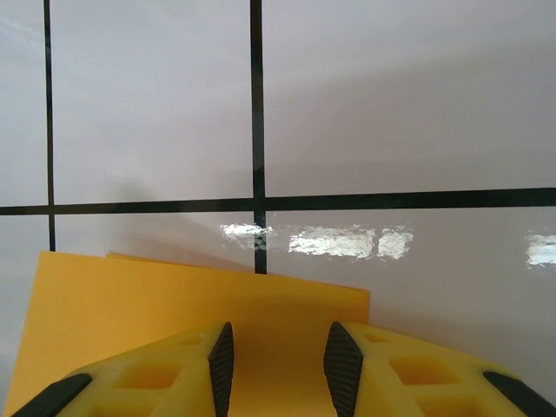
Left of the end effector or right of it, where's the orange-yellow paper sheet @ (97,307)? Answer in JSON.
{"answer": "left"}
How far ahead of the fingertips, in the direction they point, is the orange-yellow paper sheet @ (97,307), in millimeters? Answer in JSON.
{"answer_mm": 30}
